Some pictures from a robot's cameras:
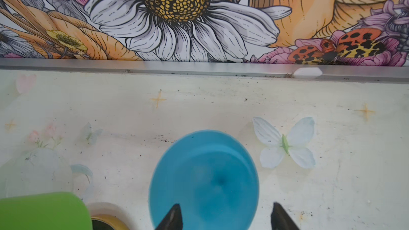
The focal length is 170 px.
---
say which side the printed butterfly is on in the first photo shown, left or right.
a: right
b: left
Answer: a: right
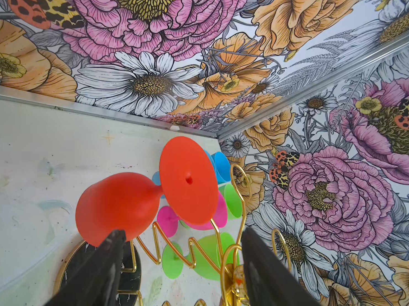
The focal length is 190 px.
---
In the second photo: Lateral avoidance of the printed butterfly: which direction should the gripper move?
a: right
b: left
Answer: a: right
